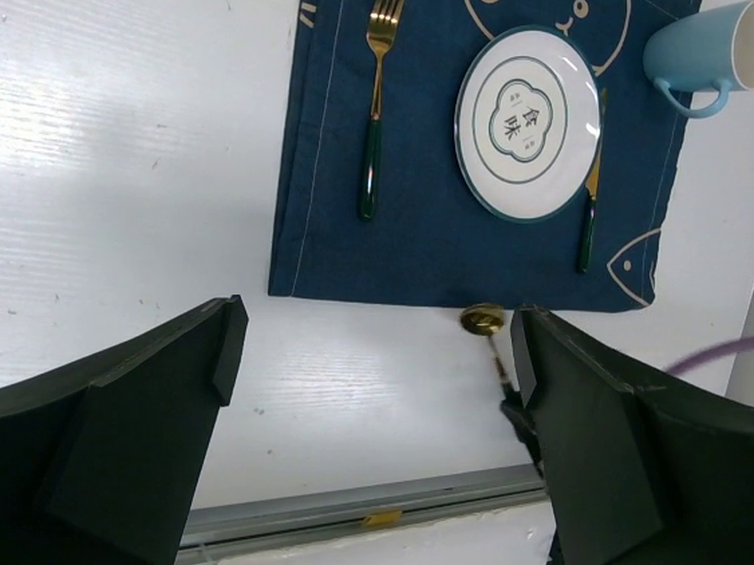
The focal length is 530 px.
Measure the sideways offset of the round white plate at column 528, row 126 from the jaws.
12.9 centimetres right.

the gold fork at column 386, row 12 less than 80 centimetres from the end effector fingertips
Yep.

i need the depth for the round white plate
50.4 centimetres.

